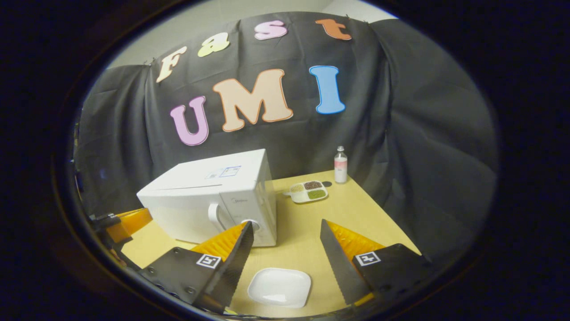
Find the real distance, not the image one, between the spot at pixel (211, 91) and the spot at pixel (384, 108). I need it in centimetres.
93.6
For this photo, is the spot at pixel (336, 157) or the spot at pixel (378, 230) closer to the camera?
spot at pixel (378, 230)
how far away is the spot at pixel (261, 260) from the spot at pixel (221, 114)
I need it in centimetres.
70.3
How far does the camera sit from the spot at pixel (384, 108)? I need it in centimetres.
57.8
From the camera's viewpoint, is the spot at pixel (221, 114) closer in than the spot at pixel (261, 260)?
no
Please tell me the depth of the spot at pixel (298, 153) as seen from the camera. I need it in centimetres.
69.9
What's the range from the camera to the spot at pixel (211, 91)? I need it in centimetres.
55.8
